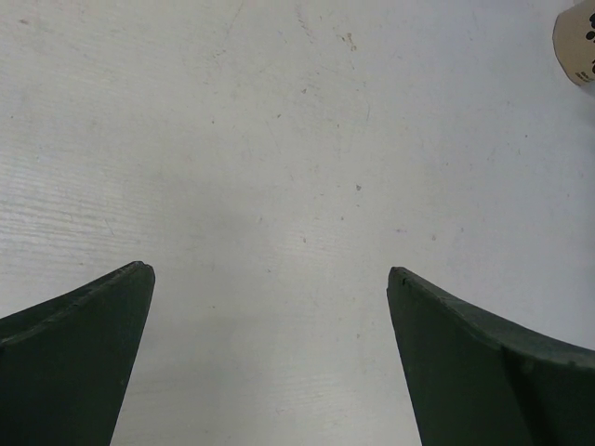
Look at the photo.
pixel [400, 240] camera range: 34cm
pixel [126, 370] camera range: 12cm
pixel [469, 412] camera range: 9cm
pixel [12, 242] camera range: 19cm
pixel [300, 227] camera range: 29cm
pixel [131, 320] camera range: 13cm
